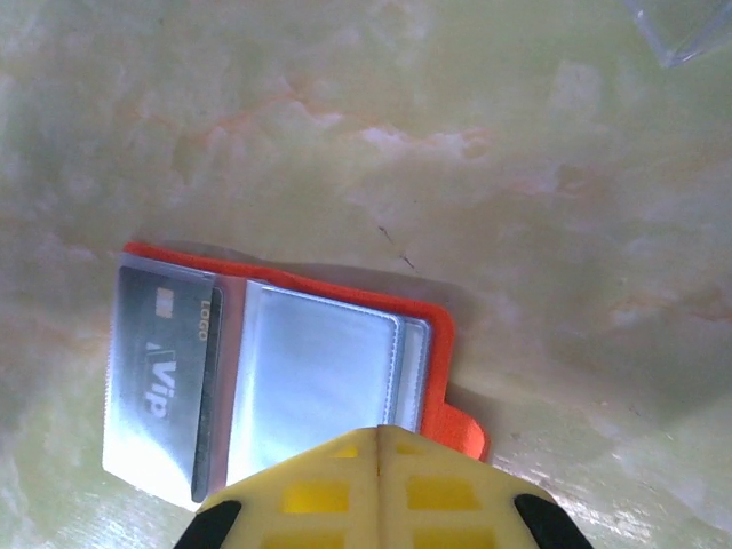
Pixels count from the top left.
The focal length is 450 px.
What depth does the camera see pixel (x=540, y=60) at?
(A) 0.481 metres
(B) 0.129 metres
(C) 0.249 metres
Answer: (B) 0.129 metres
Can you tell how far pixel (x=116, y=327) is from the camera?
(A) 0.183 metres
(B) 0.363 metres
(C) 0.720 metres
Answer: (A) 0.183 metres
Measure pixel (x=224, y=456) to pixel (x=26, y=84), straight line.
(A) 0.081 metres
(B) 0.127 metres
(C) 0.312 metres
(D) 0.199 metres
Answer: (D) 0.199 metres
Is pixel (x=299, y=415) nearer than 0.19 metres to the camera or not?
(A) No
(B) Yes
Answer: (B) Yes
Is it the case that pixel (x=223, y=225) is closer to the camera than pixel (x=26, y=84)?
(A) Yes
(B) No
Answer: (A) Yes
